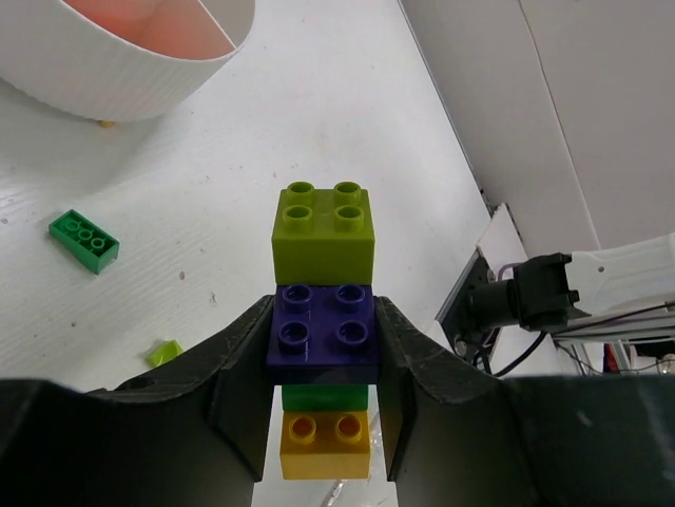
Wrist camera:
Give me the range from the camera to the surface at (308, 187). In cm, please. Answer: 14.9 centimetres.
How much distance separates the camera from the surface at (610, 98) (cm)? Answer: 63.8 centimetres.
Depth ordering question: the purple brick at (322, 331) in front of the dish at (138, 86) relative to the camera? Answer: Yes.
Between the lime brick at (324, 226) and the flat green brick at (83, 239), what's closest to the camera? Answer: The lime brick.
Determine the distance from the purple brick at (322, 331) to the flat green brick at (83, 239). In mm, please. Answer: 172 millimetres.
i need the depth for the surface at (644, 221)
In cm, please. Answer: 69.4 centimetres.
